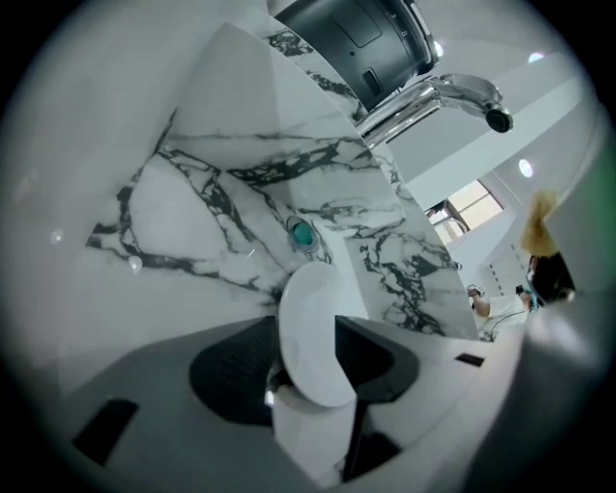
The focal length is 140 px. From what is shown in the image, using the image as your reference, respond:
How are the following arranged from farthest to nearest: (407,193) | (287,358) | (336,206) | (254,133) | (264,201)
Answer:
(407,193) > (336,206) > (264,201) > (254,133) > (287,358)

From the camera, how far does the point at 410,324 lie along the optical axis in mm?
212

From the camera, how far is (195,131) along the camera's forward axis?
9.9 centimetres

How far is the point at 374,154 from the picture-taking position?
0.223m

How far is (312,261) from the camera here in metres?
0.183

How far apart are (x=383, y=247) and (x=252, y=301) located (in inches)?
11.38

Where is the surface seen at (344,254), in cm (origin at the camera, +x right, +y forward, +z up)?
(7.1, 26.2, -1.7)

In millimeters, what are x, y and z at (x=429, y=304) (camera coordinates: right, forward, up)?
(220, 201, -106)

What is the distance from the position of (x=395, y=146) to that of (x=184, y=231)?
2.208ft

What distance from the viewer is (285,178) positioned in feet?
0.547

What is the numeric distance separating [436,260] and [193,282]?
1.122 feet

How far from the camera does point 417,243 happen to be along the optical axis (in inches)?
9.74

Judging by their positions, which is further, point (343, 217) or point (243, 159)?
point (343, 217)

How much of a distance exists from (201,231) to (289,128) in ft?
0.404

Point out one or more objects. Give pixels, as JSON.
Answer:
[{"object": "faucet spout", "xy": [451, 96]}, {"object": "plate", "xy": [313, 327]}]

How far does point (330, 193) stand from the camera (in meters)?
0.195

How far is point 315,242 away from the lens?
0.210 meters

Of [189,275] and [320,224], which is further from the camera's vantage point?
[320,224]
